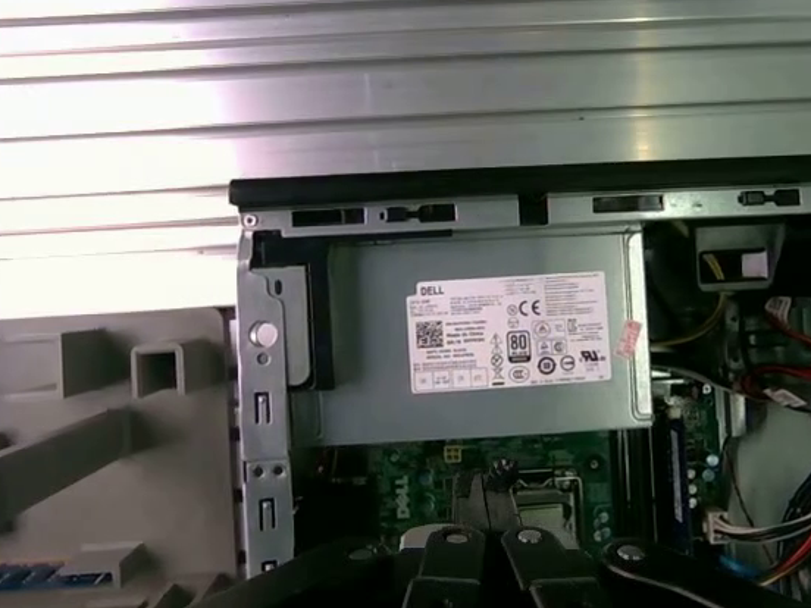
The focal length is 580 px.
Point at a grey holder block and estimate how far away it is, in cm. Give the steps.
Pixel: (185, 367)
Edge pixels: (131, 371), (220, 365)
Apparent size = √((220 - 131)² + (371 - 365)²) = 89 px
Real size ≈ 5.4 cm
Depth = focal length · real size / apparent size = 580 · 5.4 / 89 = 35.2 cm
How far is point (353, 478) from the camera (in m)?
0.297
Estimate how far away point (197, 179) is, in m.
0.381
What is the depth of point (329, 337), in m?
0.212
